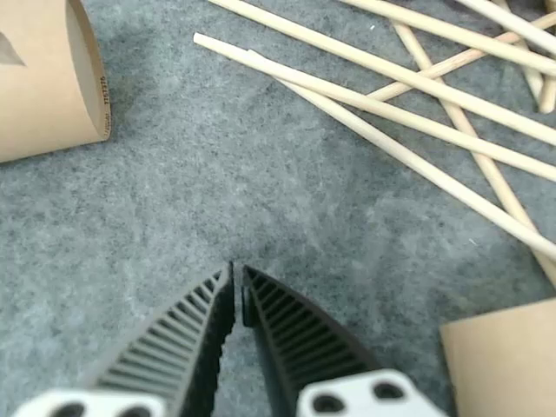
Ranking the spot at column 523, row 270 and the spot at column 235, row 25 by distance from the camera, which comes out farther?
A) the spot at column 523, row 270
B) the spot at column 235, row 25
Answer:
B
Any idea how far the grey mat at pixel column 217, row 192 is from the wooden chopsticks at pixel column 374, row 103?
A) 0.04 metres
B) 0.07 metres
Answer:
B
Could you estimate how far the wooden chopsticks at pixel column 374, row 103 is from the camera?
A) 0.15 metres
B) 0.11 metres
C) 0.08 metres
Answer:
A
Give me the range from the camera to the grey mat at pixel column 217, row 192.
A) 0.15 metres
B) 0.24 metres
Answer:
A
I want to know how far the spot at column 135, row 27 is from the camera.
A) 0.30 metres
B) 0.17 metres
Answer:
B
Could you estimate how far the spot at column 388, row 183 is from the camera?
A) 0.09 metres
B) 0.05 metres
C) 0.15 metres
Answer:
C
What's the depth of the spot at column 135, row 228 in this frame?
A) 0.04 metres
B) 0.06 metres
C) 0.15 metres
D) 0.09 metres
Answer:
C
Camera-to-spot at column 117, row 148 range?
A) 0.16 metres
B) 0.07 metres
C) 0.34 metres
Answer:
A
